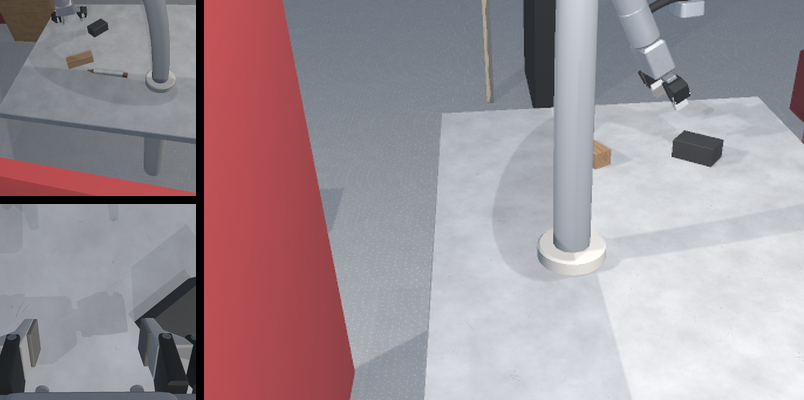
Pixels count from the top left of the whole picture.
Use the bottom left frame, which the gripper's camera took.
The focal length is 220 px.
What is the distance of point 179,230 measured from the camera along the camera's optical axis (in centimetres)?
21.8

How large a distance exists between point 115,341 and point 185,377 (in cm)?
12.4

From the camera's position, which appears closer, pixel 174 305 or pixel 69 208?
pixel 174 305

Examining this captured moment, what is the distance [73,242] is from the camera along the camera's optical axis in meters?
0.205

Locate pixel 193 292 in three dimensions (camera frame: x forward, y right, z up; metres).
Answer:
(0.185, 0.079, 0.008)

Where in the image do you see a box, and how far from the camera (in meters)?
[189, 309], 0.184 meters

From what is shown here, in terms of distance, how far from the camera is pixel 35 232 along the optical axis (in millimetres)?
201

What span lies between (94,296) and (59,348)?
0.059 meters

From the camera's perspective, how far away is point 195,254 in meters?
0.220

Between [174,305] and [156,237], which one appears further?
[156,237]

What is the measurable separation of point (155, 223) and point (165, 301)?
77 millimetres

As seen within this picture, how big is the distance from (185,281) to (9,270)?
0.167 meters

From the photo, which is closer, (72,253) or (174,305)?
(174,305)

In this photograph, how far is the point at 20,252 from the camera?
19.9 cm

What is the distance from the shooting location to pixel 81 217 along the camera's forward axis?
0.678 feet

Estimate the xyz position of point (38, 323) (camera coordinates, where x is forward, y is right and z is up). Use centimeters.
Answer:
(20.1, -5.5, -2.0)

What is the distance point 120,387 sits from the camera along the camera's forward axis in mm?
209

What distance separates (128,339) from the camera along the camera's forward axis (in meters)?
0.211
